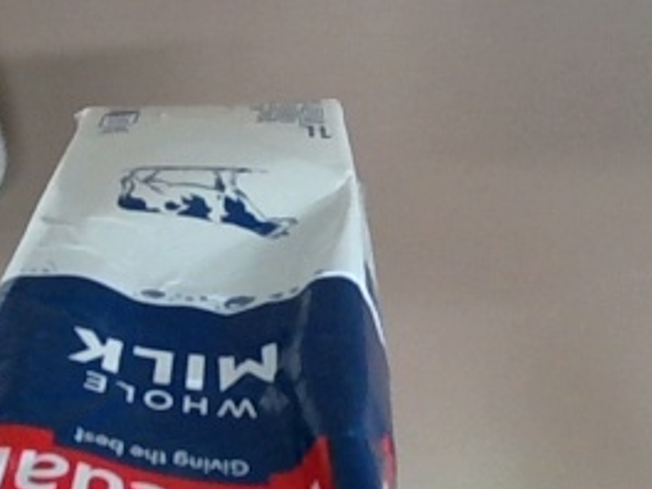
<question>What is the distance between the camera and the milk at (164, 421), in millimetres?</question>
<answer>142 millimeters.</answer>
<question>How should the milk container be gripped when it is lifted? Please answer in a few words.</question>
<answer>Gently but securely, without crushing it</answer>
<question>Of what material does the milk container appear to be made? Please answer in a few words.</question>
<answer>Coated paperboard</answer>
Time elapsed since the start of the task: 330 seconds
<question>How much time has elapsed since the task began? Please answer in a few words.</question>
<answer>330 seconds</answer>
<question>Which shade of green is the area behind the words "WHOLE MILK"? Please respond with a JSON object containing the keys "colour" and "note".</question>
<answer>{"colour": "dark blue", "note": "The area behind the words is not green; it is dark blue."}</answer>
